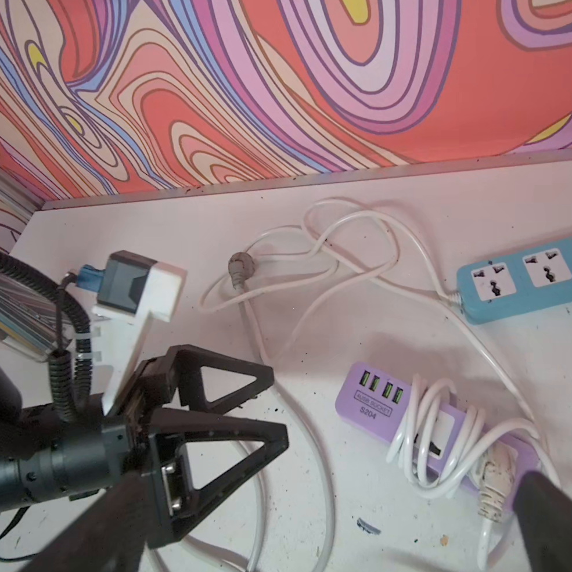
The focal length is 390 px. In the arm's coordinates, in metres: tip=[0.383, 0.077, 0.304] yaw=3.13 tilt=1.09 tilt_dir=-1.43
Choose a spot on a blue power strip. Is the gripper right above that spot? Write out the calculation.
Blue power strip: pixel (551, 272)
Where the gripper would land: (425, 543)
Offset right in the image ≈ 0.149 m
Offset up in the image ≈ 0.206 m
Image right, in the arm's axes = (cos(yaw), sin(yaw)) = (cos(3.13), sin(3.13)) = (-1.000, 0.012)
Image up, in the arm's axes = (-sin(yaw), cos(yaw)) = (-0.012, -1.000)
Move = offset right × image right + offset up × image up = 0.149 × (-1.000, 0.012) + 0.206 × (-0.012, -1.000) = (-0.151, -0.204) m
Target = tip + move = (0.383, 0.077) + (-0.151, -0.204) = (0.232, -0.127) m
Length of the move = √((-0.151)² + (-0.204)²) = 0.254 m
Lined up (within 0.02 m)? 0.254 ≥ 0.02, so no
